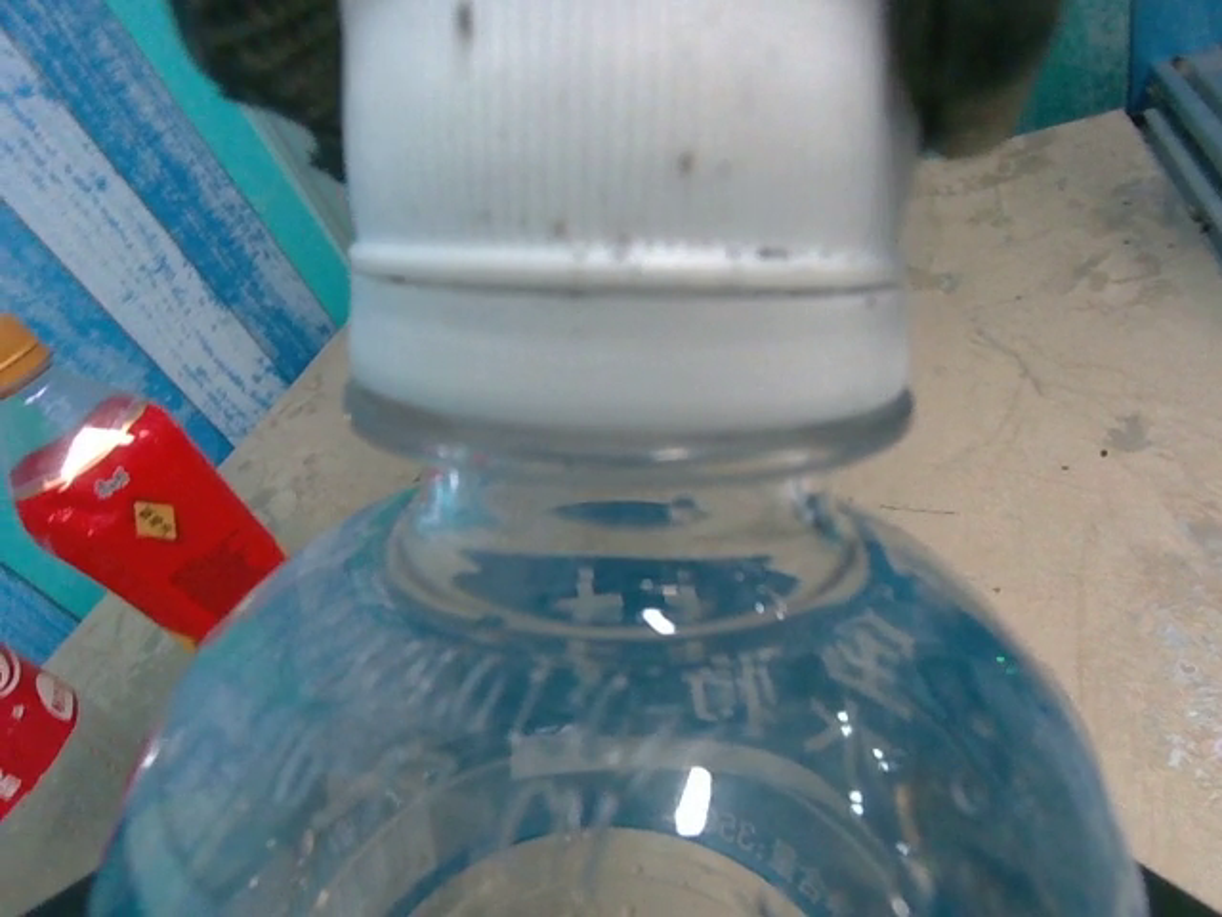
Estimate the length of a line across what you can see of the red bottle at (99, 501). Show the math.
Real span ≈ 5.9 cm
Edges: (61, 559), (160, 409)
Span in pixels = √((160 - 61)² + (559 - 409)²) = 180 px
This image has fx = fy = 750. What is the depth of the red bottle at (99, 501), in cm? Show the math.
Distance from the camera = focal length · real span / span in pixels = 750 · 5.9 / 180 = 24.6 cm
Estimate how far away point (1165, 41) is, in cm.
53.0
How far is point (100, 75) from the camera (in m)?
0.610
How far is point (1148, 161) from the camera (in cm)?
45.0
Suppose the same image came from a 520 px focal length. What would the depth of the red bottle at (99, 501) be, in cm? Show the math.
Distance from the camera = focal length · real span / span in pixels = 520 · 5.9 / 180 = 17.0 cm
